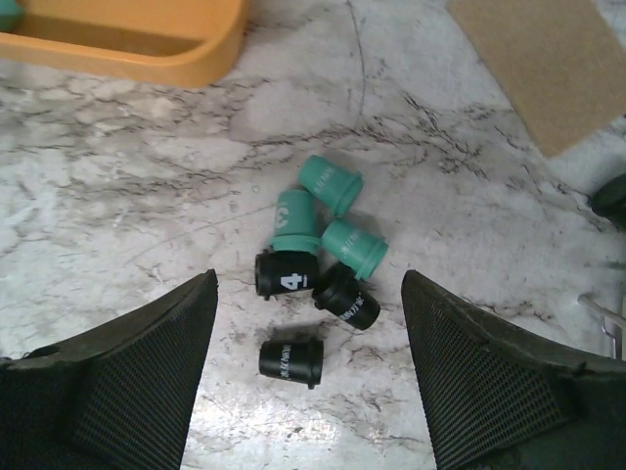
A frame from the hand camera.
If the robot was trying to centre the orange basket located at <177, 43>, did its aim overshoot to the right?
yes
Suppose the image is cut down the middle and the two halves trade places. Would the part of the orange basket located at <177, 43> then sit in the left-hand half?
no
